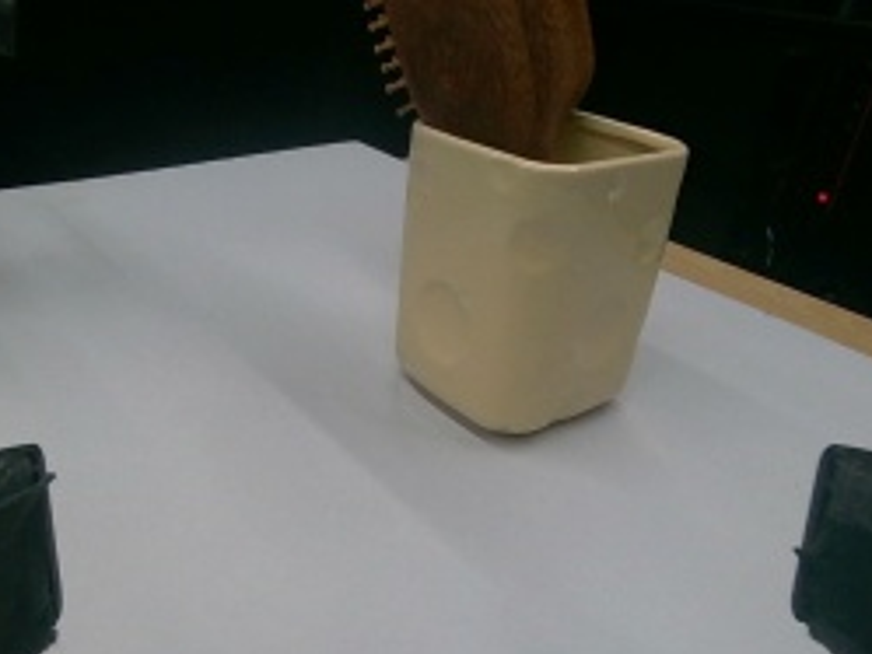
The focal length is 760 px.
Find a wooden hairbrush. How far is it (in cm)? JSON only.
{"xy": [488, 61], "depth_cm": 26.2}
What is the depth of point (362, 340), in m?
0.37
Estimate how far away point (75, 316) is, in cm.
37.9
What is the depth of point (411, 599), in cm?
23.3
